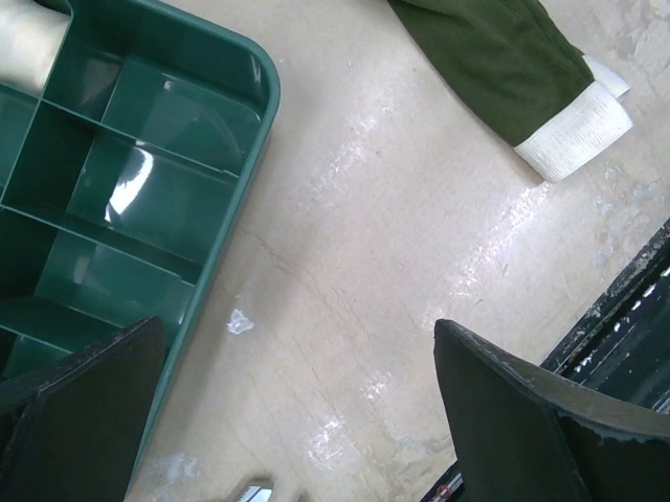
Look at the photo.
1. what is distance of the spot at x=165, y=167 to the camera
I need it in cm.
Roughly 30 centimetres from the viewpoint.
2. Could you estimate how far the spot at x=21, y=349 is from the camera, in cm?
Roughly 29 centimetres.
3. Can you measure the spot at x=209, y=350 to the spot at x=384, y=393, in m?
Somewhere around 0.12 metres.
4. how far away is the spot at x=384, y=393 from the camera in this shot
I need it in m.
It's about 0.32 metres away.
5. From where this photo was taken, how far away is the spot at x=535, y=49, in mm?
About 289 millimetres from the camera.
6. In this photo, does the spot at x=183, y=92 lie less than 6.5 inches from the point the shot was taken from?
No
